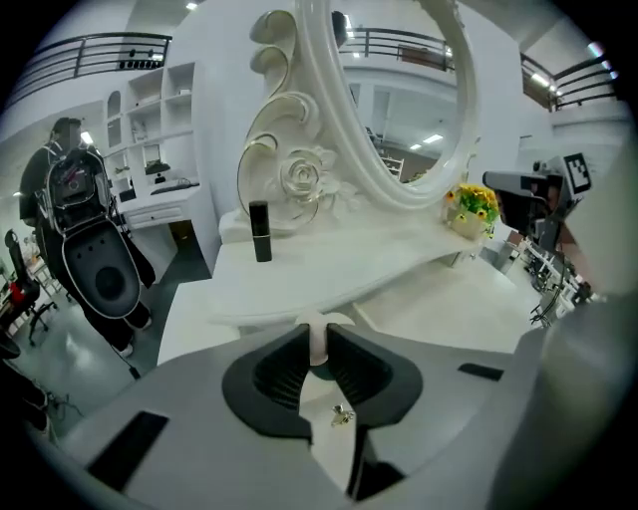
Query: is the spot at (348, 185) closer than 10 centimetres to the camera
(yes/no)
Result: No
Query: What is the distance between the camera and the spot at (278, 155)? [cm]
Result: 16.9
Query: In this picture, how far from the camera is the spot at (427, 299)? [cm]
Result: 26.8
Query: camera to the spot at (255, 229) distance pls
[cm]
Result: 16.0
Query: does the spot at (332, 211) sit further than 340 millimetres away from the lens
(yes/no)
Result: No
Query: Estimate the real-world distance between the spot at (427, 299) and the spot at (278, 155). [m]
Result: 0.369
